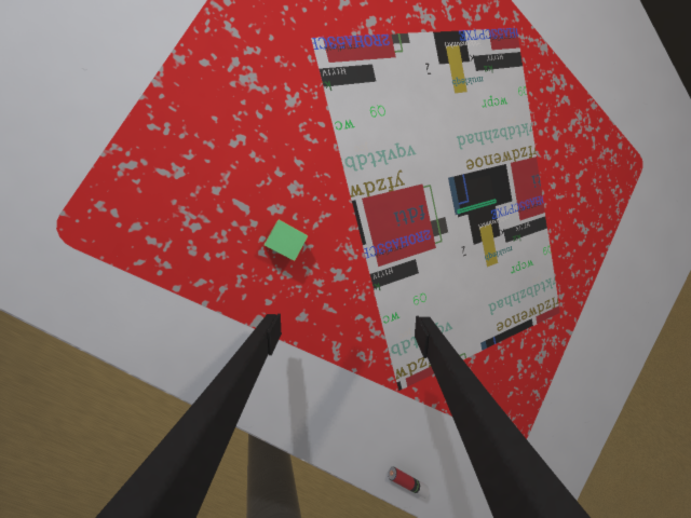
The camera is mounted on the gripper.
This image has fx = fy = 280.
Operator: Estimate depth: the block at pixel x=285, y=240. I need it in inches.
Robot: 7.6 in
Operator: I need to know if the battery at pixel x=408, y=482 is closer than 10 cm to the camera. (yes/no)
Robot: No
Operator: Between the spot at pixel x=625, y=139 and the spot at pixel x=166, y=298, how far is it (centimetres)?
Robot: 50.6 cm
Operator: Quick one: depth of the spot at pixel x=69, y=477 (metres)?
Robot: 0.952 m
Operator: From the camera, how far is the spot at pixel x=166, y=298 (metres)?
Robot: 0.188 m
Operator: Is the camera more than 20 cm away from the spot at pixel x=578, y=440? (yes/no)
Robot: Yes
